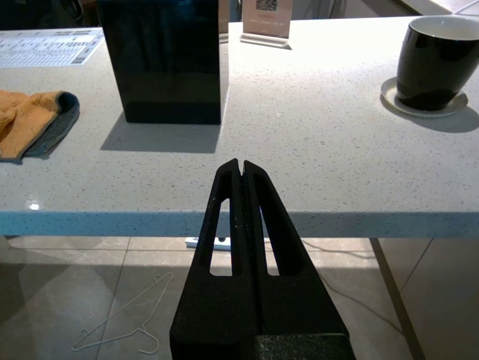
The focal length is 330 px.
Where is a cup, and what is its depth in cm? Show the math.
Location: (440, 62)
Endpoints: (401, 49), (469, 78)
Span in pixels = sqrt((469 - 401)^2 + (78 - 49)^2) = 74 px
True span: about 9.0 cm
Distance from the camera = focal length * true span / span in pixels = 330 * 9.0 / 74 = 40.1 cm
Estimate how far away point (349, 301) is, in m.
1.24
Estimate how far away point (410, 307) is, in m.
1.15
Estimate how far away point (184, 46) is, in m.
0.39
